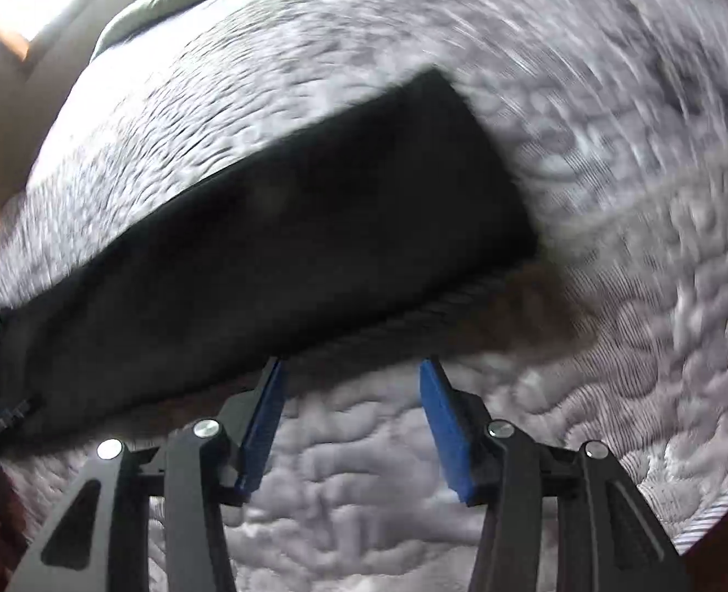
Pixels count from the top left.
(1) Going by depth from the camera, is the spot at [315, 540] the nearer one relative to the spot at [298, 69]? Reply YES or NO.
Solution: YES
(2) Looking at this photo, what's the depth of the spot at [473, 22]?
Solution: 0.182 meters
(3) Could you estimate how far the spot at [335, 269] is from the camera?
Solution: 0.141 meters
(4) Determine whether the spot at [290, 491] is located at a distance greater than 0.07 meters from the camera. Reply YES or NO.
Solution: YES
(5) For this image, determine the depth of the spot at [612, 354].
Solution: 0.112 meters
